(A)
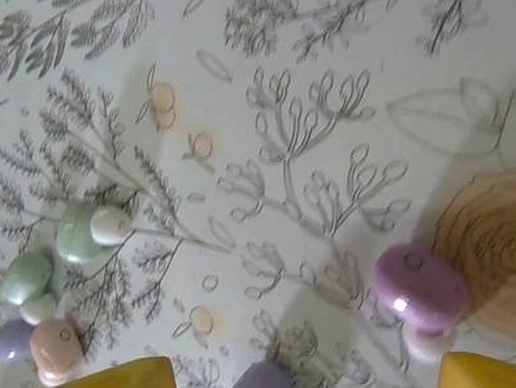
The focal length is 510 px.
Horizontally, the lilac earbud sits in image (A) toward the right.
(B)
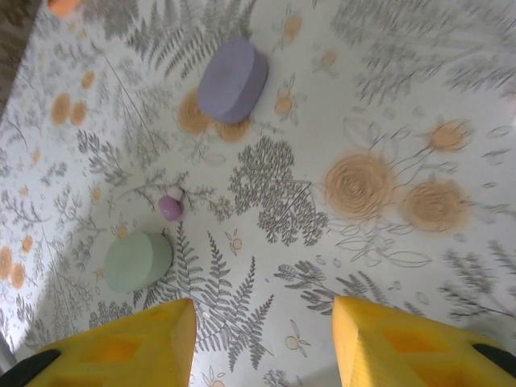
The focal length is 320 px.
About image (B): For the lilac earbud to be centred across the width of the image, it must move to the right.
